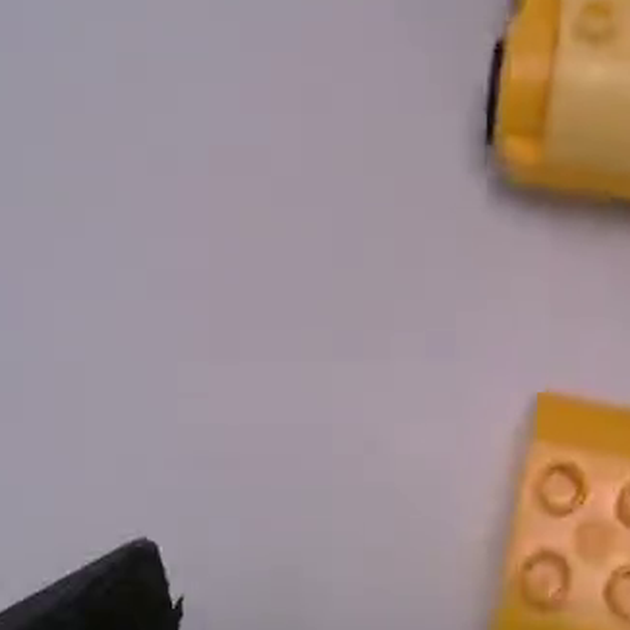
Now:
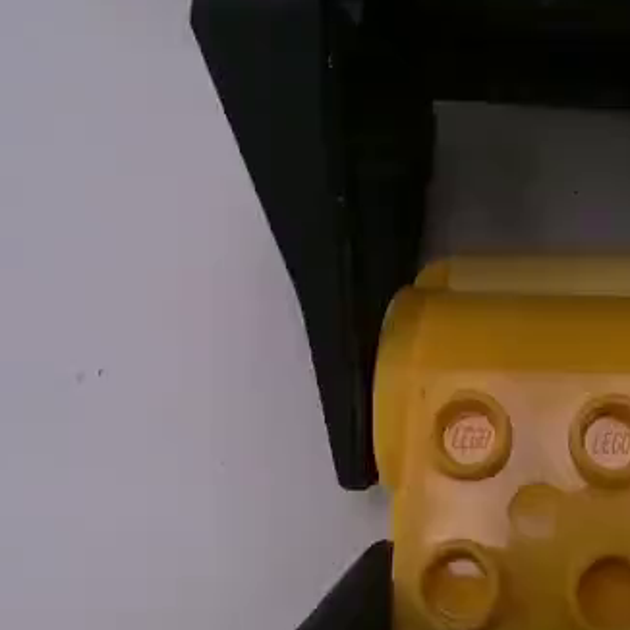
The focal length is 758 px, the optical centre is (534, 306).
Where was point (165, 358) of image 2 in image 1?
out of view
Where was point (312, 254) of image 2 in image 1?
out of view
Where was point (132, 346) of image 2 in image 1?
out of view
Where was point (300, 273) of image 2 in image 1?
moved
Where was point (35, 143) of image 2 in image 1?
out of view
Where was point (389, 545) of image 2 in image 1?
on the gripper
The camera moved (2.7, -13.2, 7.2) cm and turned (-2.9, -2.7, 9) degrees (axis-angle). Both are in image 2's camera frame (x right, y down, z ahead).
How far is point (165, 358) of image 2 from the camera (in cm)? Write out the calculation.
Match in image 1: out of view, so can't triangulate
Estimated depth ≈ 15.0 cm
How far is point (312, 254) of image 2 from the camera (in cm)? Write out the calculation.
Match in image 1: out of view, so can't triangulate
Estimated depth ≈ 10.7 cm
